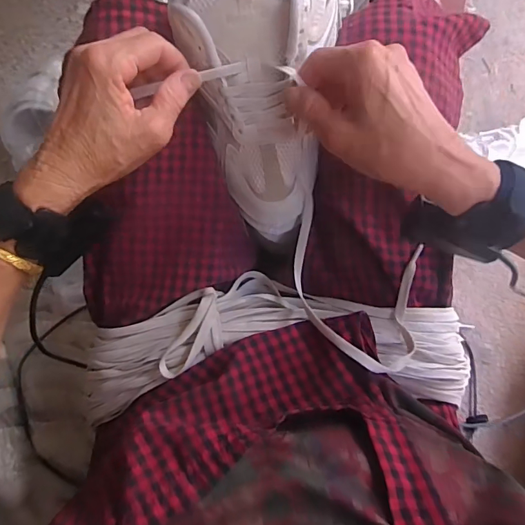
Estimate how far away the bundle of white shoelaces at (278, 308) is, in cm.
37.4
